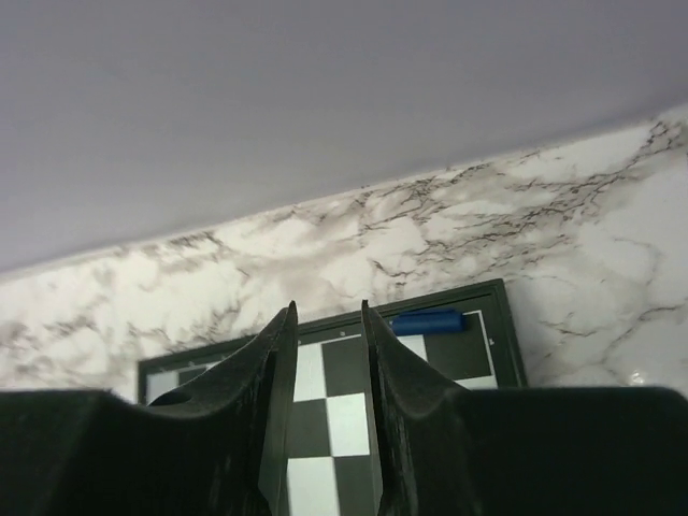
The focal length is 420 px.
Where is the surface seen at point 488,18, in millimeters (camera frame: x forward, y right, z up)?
(169, 57, 98)

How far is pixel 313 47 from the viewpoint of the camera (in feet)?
0.598

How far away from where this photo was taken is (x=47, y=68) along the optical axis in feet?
0.627

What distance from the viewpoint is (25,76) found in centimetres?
19.6

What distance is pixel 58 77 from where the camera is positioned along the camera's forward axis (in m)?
0.197

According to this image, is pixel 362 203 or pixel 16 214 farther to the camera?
pixel 16 214

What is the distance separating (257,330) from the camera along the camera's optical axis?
0.338 metres

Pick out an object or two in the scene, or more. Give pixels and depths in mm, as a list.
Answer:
- small blue cap (429,320): 241 mm

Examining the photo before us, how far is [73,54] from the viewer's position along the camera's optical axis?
183 mm

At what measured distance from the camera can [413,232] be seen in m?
0.288

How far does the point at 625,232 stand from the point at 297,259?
0.715 ft

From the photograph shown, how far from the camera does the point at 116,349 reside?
42.4cm

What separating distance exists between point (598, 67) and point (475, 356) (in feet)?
0.512

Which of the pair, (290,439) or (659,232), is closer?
(659,232)

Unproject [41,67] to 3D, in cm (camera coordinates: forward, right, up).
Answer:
(19.0, -13.9, 8.8)

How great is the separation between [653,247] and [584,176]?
2.09 inches

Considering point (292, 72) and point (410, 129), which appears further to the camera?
point (410, 129)
